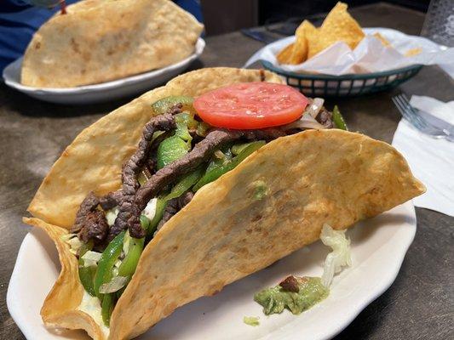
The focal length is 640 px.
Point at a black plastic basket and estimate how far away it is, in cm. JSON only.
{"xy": [344, 81], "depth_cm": 72.1}
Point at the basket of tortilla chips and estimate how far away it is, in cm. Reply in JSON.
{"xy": [325, 42], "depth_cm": 74.5}
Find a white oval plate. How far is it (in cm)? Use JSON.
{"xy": [104, 87], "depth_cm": 78.0}
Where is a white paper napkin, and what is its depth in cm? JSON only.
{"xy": [429, 156], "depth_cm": 63.0}
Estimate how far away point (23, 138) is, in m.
0.764
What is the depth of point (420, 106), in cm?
70.3
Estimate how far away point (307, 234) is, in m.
0.515
